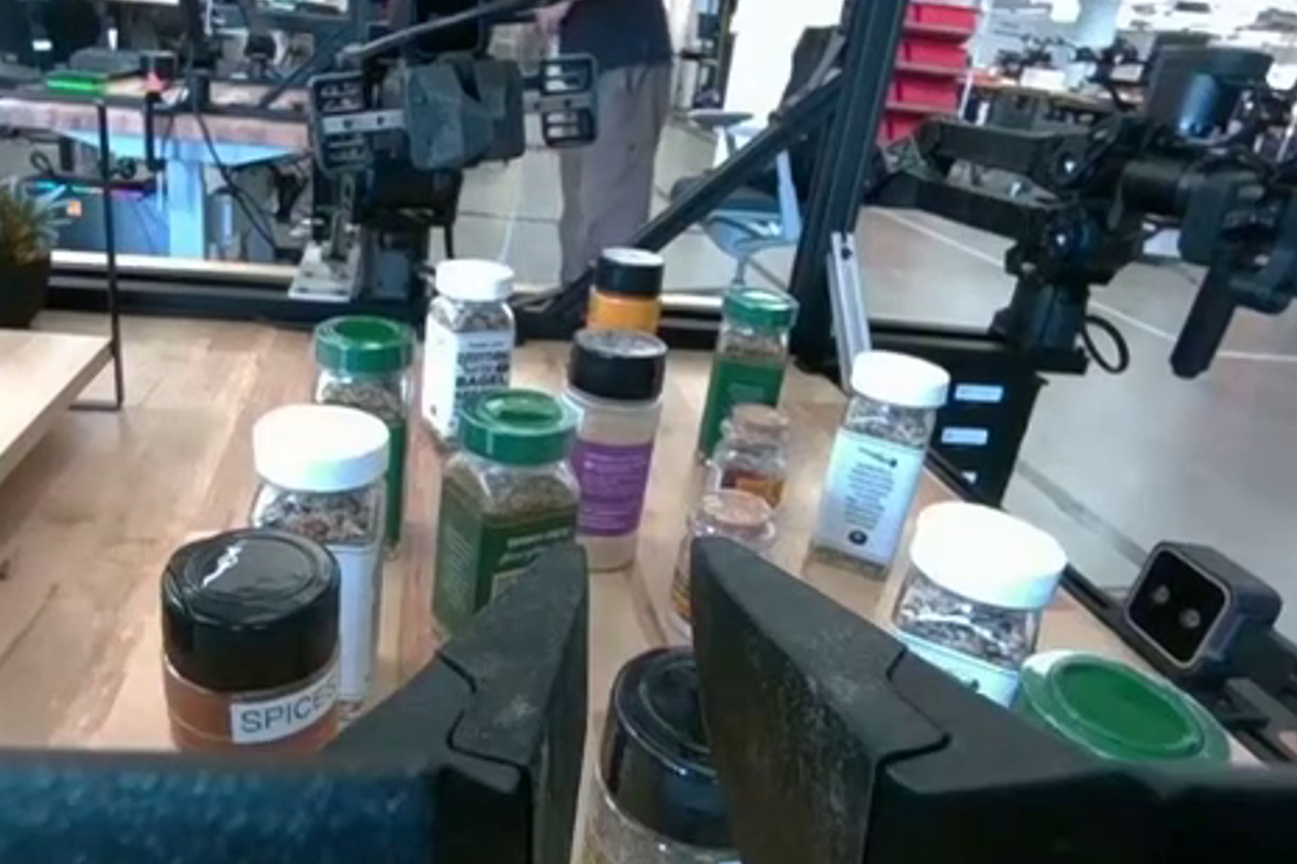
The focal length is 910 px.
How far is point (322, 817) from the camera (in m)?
0.035
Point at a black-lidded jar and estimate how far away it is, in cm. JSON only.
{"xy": [661, 859], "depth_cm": 19.4}
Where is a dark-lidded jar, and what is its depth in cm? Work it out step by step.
Location: (250, 582)
Edge pixels: (163, 641), (336, 641)
Apparent size = 336 - 163 = 173 px
True size ~ 4.2 cm
Distance = focal length * true size / apparent size = 910 * 4.2 / 173 = 22.1 cm
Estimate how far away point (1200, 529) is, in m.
2.656
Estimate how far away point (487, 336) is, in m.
0.531
